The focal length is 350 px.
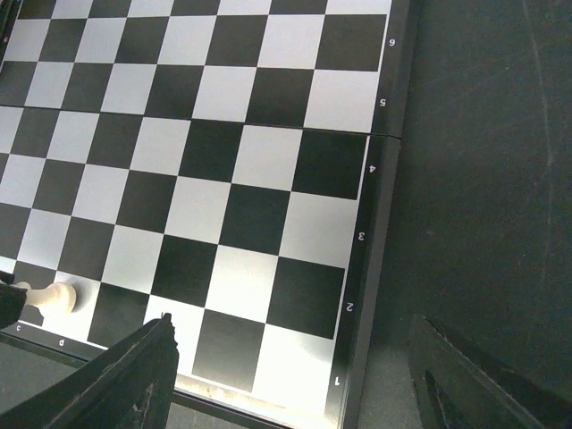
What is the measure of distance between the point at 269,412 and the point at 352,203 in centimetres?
10.1

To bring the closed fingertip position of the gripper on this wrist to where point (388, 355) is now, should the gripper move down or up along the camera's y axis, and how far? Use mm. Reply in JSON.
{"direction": "down", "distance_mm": 31}

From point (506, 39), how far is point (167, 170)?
18.5 cm

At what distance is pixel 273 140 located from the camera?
0.18 metres

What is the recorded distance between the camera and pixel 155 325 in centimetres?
8.5

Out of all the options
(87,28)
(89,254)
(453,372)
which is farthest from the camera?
(87,28)

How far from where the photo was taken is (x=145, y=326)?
8.4 centimetres

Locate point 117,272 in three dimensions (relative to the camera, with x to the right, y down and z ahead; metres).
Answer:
(-0.088, 0.030, 0.185)

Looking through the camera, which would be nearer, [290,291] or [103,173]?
[290,291]

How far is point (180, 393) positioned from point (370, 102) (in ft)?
0.55

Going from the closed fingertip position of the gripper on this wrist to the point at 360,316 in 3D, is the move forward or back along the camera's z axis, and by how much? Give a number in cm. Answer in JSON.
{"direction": "forward", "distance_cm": 5.5}

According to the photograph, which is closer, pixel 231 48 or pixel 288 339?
pixel 288 339

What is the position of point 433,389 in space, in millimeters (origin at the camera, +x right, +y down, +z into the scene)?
(36, 41, 82)

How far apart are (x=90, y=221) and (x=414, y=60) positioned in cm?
19.6

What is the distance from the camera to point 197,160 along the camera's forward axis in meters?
0.18

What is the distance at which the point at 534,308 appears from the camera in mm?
148

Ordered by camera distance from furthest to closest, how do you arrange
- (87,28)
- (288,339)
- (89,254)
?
(87,28) → (89,254) → (288,339)

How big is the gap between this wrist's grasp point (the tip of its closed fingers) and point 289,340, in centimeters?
6.6

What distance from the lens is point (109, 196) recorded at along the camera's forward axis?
0.641 ft

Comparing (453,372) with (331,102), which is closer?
(453,372)

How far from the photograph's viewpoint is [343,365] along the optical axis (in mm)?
150

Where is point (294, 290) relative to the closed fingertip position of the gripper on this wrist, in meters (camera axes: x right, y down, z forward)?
(0.003, 0.001, 0.065)

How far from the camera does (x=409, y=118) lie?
17.6 cm

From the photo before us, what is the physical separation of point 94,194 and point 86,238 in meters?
0.03

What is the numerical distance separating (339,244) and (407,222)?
0.121 ft

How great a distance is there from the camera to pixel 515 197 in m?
0.16

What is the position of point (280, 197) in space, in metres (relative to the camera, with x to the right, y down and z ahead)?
(-0.001, -0.009, 0.170)
